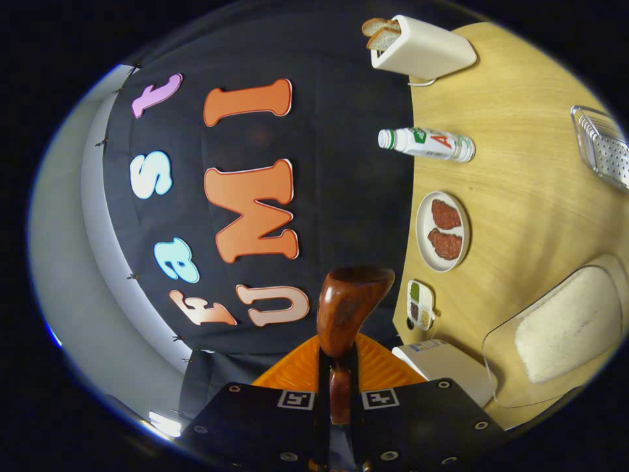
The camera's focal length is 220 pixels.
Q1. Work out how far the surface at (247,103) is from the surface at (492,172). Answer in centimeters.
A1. Best guess: 68 cm.

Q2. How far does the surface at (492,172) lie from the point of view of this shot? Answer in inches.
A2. I'd say 10 in.

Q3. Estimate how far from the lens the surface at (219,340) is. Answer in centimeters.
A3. I'd estimate 89 cm.

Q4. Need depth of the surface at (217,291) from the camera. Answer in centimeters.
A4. Approximately 79 cm.

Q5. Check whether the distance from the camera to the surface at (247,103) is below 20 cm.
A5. no

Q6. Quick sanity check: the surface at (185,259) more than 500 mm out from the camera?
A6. yes

